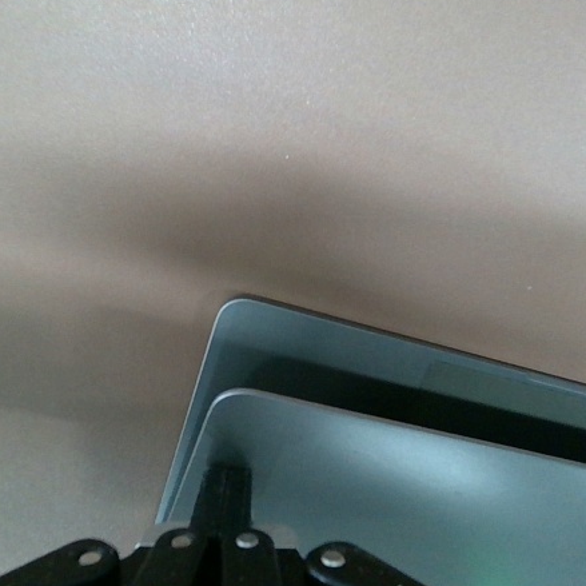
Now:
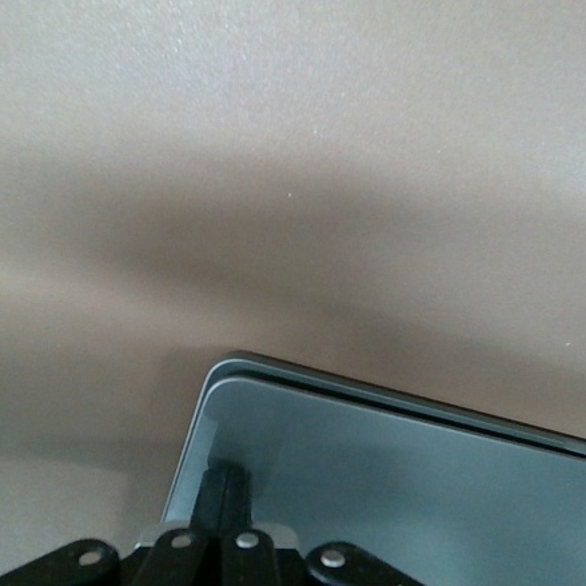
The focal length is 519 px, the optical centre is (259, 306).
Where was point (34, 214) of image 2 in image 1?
[69, 174]
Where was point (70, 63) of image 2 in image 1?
[100, 44]
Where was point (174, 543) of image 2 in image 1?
on the gripper
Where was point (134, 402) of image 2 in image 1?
[153, 339]
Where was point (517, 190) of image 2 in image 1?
[480, 152]
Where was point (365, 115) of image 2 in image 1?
[349, 88]
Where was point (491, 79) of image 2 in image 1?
[457, 56]
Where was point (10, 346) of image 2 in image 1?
[47, 290]
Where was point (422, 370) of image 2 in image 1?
[401, 311]
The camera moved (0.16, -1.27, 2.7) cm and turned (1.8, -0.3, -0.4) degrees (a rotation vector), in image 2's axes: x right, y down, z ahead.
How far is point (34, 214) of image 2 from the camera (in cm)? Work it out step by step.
In image 1: (69, 174)
Lens distortion: small
Corrected for the turn = (69, 174) rotated by (-1.8, 0.3, 0.4) degrees = (74, 190)
Shift in x = 74 - 34 = 40 px
Pixels from centre = 74 - 259 = -185 px
Depth = (focal length * move right - pixels from centre * move ahead) / shift = (519 * 0.16 - (-185) * 2.7) / 40 = (83.04 - (-499.5)) / 40 = 582.54 / 40 = 14.6 cm
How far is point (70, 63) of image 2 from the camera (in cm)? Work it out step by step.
In image 1: (100, 44)
Lens distortion: small
Corrected for the turn = (100, 44) rotated by (-1.8, 0.3, 0.4) degrees = (107, 63)
Shift in x = 107 - 70 = 37 px
Pixels from centre = 107 - 259 = -152 px
Depth = (focal length * move right - pixels from centre * move ahead) / shift = (519 * 0.16 - (-152) * 2.7) / 37 = (83.04 - (-410.4)) / 37 = 493.44 / 37 = 13.3 cm
